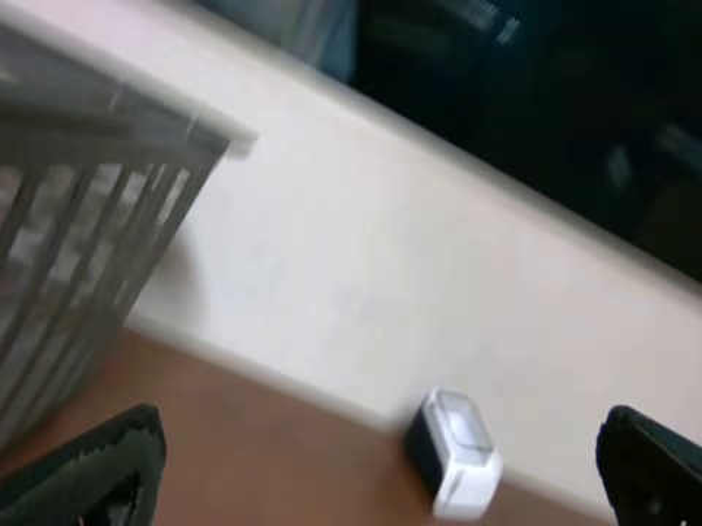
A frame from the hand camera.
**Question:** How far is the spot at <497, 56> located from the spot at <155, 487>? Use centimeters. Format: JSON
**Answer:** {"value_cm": 65.1}

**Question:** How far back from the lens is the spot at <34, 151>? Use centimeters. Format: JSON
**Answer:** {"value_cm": 16.8}

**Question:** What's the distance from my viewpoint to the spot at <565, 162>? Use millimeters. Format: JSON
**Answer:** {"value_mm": 649}

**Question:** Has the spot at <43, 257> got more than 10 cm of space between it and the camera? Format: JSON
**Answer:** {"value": true}

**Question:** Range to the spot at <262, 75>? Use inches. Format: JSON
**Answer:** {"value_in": 22.4}

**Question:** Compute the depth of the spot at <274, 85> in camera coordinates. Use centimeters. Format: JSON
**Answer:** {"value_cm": 57.1}

